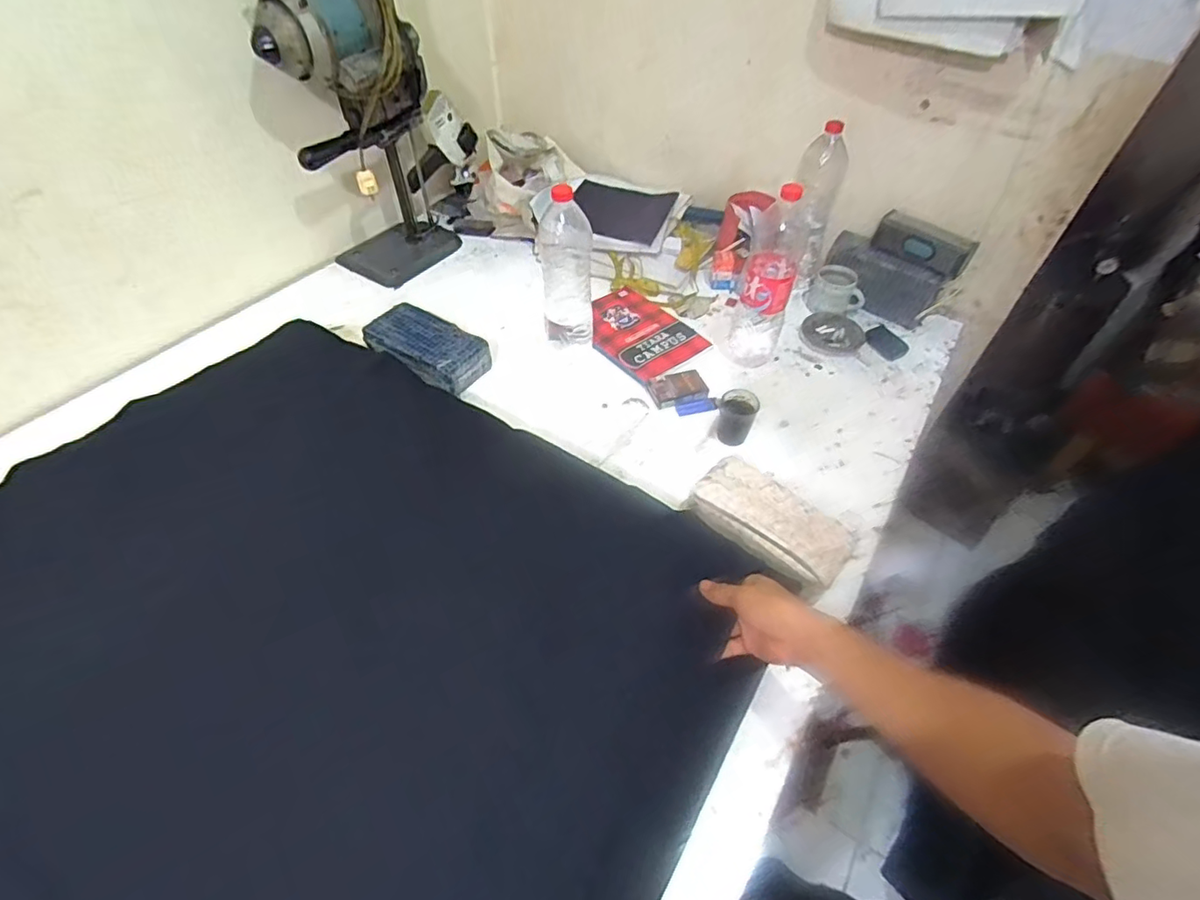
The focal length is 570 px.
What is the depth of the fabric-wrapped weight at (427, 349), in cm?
102.4
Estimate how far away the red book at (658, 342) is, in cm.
110.5
